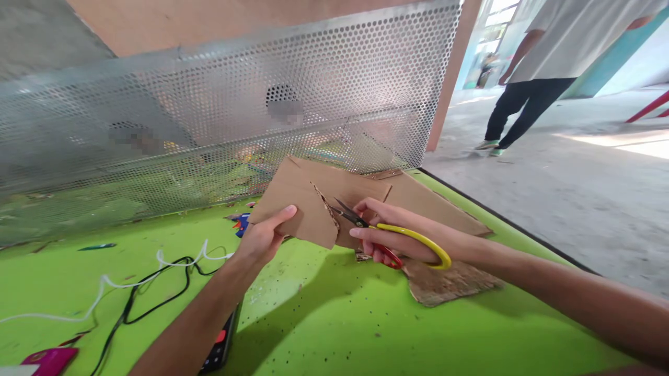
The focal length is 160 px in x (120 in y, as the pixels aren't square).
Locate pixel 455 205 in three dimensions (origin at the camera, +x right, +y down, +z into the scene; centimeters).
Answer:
(32.4, 5.4, 41.7)

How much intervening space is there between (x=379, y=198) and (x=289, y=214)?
5.54 inches

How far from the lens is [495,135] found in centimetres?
188.2

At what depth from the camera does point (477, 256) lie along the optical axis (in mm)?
160

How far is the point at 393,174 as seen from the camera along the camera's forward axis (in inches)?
23.28

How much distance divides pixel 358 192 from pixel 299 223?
10.9cm

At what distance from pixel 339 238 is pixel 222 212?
1.834 feet

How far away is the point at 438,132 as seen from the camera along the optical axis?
2184 mm

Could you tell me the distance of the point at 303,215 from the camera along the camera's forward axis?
24.9 centimetres

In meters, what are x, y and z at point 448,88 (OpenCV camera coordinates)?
(1.207, -1.328, 1.640)

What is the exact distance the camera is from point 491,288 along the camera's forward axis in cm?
26.7

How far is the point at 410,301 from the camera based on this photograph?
271 millimetres

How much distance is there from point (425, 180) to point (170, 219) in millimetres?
957

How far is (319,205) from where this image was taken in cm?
25.0

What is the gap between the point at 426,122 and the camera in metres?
0.49

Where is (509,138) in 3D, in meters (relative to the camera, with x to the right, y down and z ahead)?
(2.003, -0.745, 1.807)
